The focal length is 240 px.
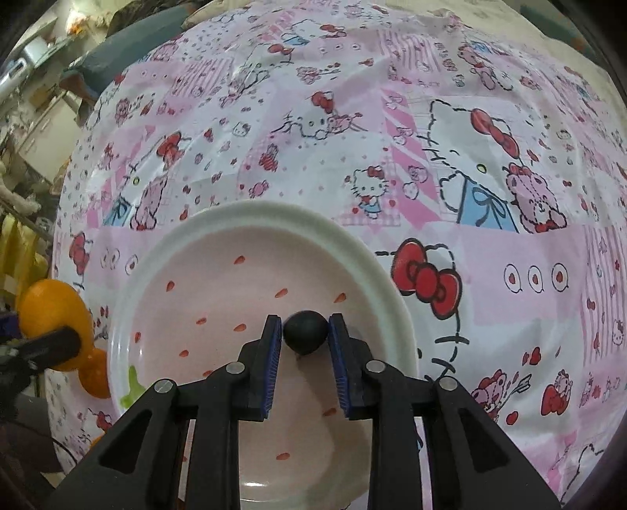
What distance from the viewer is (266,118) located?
190 millimetres

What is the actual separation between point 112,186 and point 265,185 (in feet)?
0.692

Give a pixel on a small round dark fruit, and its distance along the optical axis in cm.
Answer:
(306, 332), 11.4 cm

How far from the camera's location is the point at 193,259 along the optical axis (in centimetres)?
15.9

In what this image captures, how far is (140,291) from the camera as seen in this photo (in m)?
0.152

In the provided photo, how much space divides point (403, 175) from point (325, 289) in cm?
9.4

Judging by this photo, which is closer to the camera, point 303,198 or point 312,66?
point 303,198

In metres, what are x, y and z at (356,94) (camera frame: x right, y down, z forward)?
(0.051, -0.160, 0.188)

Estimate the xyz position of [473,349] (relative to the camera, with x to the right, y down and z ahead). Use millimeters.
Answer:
(87, 45, 95)

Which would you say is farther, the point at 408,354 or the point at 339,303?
the point at 339,303

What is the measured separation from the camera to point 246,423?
0.120m

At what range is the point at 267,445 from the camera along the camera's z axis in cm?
11.1

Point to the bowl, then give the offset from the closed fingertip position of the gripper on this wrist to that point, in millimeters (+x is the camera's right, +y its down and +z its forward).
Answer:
(274, 208), offset (-18, -68, 14)

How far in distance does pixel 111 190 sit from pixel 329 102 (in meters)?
0.263

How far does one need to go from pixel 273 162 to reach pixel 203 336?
0.137 meters

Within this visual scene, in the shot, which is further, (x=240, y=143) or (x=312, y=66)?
(x=312, y=66)

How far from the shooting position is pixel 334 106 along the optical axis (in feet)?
0.606

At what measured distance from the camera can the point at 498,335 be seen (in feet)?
0.308

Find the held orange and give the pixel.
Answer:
[51, 310]

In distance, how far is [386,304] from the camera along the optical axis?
10.9 cm
